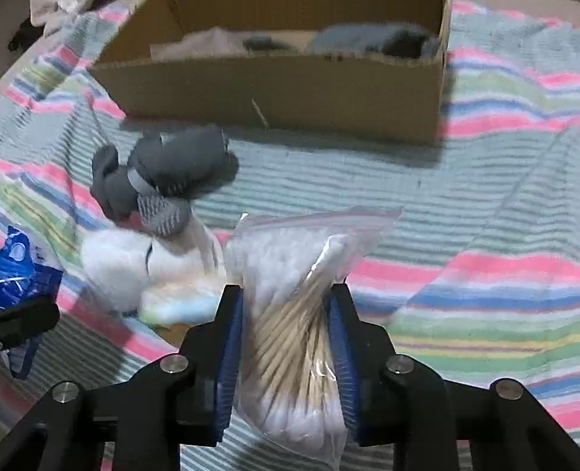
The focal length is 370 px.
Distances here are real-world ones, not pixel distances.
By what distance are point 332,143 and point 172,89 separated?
0.382 ft

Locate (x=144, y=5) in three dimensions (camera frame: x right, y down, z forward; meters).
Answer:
(-0.132, -0.204, 0.263)

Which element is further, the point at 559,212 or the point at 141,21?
the point at 141,21

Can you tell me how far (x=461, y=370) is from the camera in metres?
0.144

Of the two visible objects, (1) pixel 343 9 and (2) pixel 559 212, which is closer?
(2) pixel 559 212

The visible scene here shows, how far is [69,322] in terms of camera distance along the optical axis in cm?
22.0

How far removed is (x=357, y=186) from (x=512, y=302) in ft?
0.349

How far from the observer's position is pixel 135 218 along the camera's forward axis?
244 millimetres

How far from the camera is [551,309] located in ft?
0.469

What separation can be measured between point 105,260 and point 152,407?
159 mm

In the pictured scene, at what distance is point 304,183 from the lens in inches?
8.38

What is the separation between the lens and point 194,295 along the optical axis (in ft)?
0.557

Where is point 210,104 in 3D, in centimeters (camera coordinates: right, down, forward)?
(-5.4, -8.9, 23.4)

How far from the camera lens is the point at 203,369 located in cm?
7.9

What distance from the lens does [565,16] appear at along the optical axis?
283 millimetres

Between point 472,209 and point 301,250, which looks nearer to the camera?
point 301,250

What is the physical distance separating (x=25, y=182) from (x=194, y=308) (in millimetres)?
219
